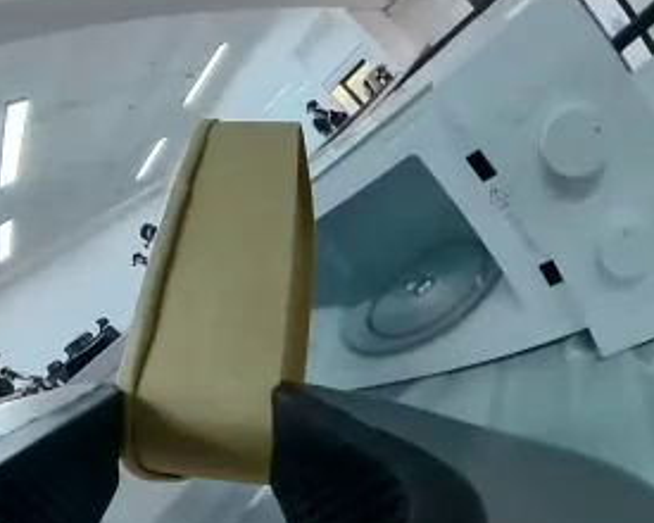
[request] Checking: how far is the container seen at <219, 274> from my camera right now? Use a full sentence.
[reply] The container seen at <219, 274> has a depth from the camera of 0.111 meters.
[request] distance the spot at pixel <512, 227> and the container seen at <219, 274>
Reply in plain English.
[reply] Straight-line distance, the spot at pixel <512, 227> to the container seen at <219, 274>: 0.235 meters.
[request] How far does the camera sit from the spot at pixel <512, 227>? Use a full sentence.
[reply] From the look of it, the spot at pixel <512, 227> is 0.270 meters from the camera.
